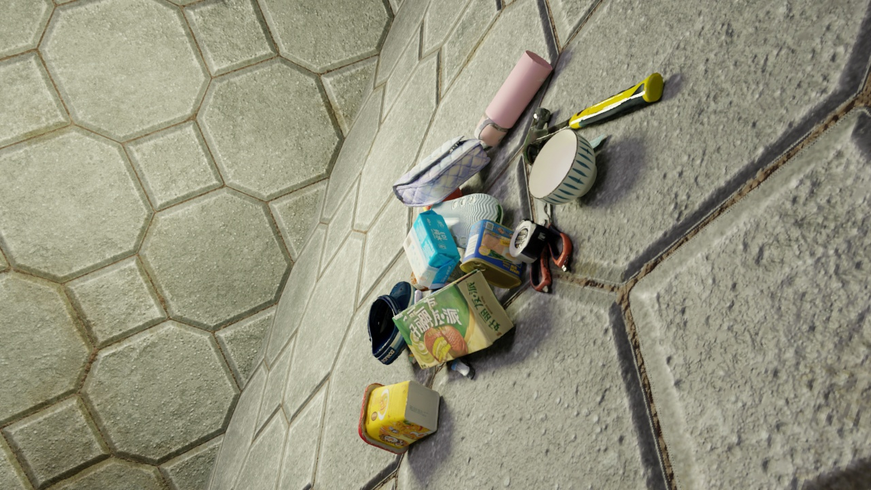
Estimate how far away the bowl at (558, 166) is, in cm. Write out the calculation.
Edges: (561, 129), (561, 204)
True span across the view ≈ 11.5 cm
Span in the image = 204 − 129 = 75 px
Focal length ≈ 620 px
Depth = focal length × true span / span in the image = 620 × 11.5 / 75 = 95.1 cm
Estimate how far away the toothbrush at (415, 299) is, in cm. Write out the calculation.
Edges: (418, 289), (410, 362)
True span across the view ≈ 14.5 cm
Span in the image = √((418 − 410)² + (362 − 289)²) = 73 px
Depth = focal length × true span / span in the image = 620 × 14.5 / 73 = 123.2 cm
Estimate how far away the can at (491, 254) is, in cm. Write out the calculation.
Edges: (492, 220), (492, 285)
True span across the view ≈ 10.8 cm
Span in the image = 285 − 220 = 65 px
Depth = focal length × true span / span in the image = 620 × 10.8 / 65 = 103.0 cm
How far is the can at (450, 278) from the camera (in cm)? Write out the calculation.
Edges: (411, 284), (463, 271)
True span across the view ≈ 11.0 cm
Span in the image = √((463 − 411)² + (284 − 271)²) = 54 px
Depth = focal length × true span / span in the image = 620 × 11.0 / 54 = 126.3 cm
